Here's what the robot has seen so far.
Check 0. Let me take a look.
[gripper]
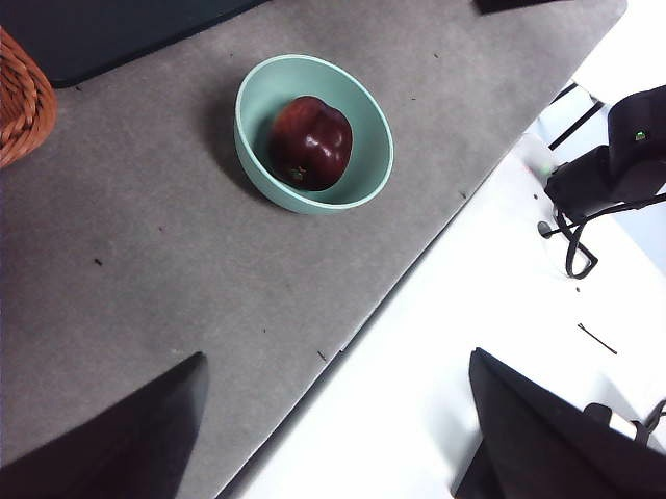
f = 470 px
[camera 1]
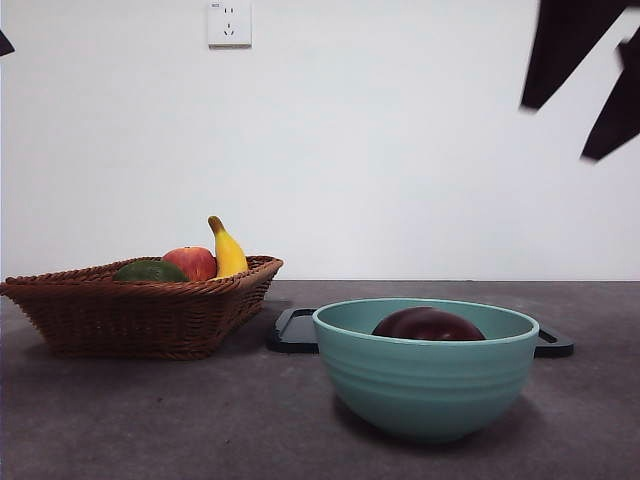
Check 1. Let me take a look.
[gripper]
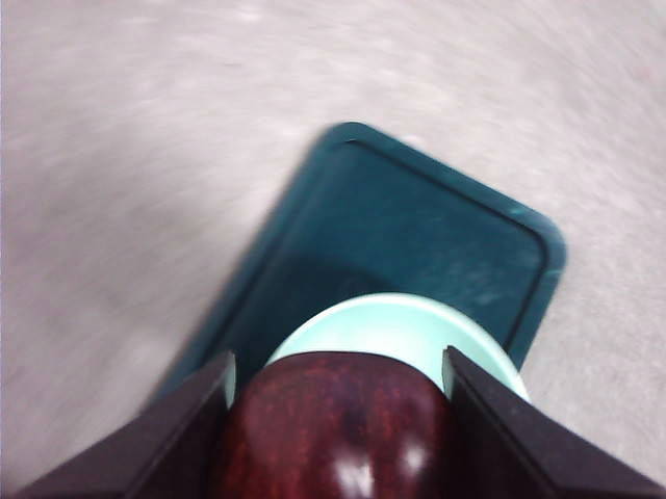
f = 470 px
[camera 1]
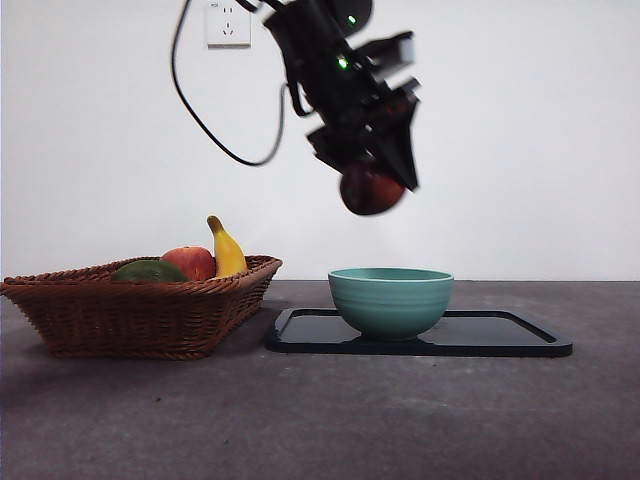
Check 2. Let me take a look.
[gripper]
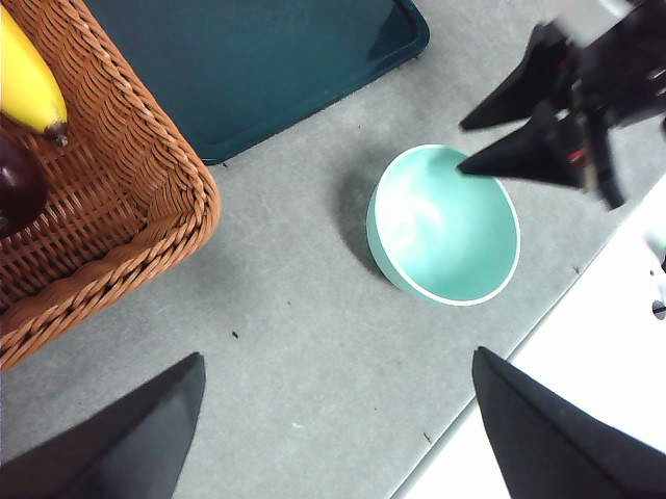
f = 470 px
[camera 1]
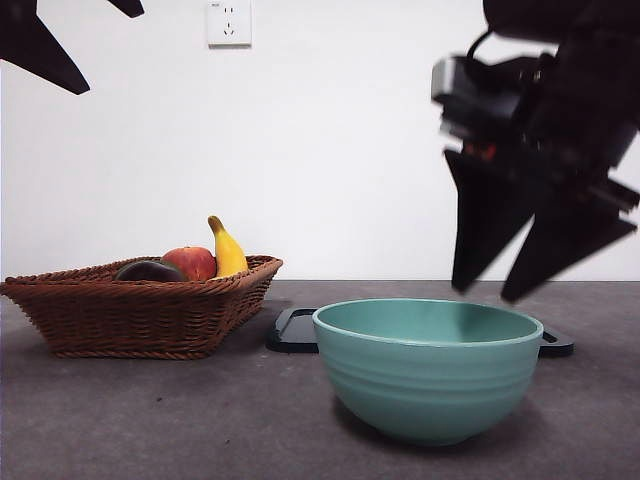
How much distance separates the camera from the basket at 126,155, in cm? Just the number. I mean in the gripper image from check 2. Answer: 28.8
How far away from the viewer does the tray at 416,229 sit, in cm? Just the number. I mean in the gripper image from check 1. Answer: 28.1
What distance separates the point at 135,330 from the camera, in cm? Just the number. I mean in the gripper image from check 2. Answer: 29.3
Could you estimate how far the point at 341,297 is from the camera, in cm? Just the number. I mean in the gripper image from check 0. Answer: 36.1
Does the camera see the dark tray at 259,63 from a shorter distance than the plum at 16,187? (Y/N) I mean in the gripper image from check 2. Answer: N
